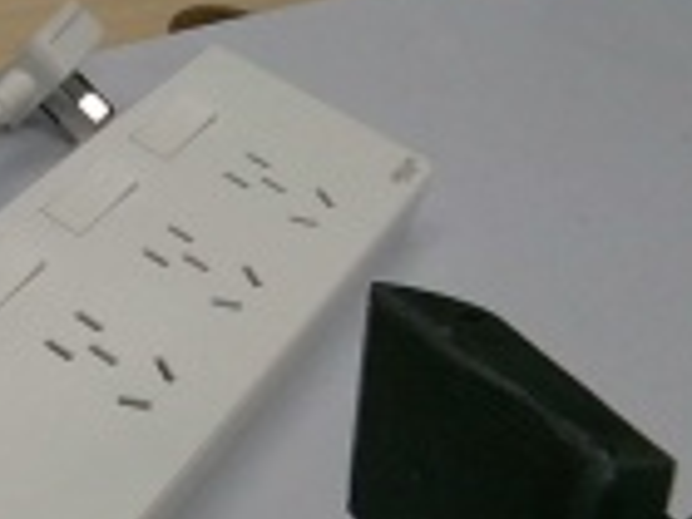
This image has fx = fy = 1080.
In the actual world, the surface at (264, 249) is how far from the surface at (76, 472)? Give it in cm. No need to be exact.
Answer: ~9cm.
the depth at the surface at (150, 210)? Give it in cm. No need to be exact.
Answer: ~30cm.
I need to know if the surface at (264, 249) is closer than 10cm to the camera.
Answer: No.
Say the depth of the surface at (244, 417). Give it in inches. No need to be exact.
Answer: ~11in.
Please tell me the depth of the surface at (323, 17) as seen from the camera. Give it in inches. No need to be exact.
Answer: ~17in.
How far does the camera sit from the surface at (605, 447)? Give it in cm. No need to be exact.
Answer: ~8cm.
